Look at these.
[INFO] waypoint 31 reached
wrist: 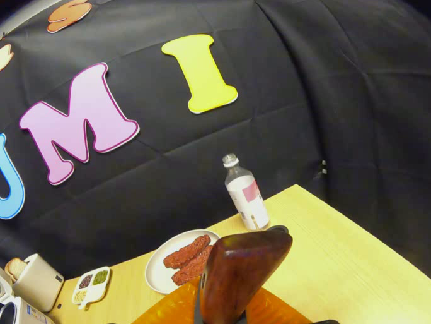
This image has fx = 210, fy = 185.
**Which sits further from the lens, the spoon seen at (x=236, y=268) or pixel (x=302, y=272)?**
pixel (x=302, y=272)

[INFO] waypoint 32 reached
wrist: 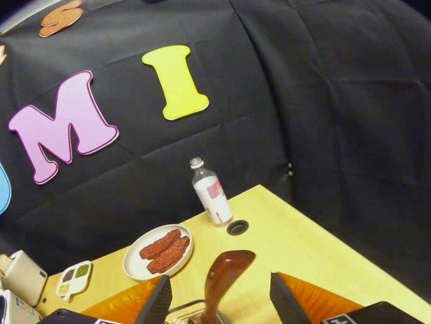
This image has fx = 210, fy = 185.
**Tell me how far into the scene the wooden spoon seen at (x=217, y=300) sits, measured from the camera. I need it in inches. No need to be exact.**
5

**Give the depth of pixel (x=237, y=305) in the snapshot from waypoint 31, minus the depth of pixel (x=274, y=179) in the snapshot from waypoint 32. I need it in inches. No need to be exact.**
-32

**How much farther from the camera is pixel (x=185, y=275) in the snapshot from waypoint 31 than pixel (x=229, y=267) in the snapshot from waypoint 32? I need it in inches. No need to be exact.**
9

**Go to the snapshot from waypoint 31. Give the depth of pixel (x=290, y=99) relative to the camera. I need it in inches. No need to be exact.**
27

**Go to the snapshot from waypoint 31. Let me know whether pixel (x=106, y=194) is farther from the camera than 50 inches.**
no

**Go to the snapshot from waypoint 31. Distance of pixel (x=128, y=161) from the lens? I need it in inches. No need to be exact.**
22

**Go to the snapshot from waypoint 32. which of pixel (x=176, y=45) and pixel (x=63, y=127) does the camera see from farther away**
pixel (x=176, y=45)

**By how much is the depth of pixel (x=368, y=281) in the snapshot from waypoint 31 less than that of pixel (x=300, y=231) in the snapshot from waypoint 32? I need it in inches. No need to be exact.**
7

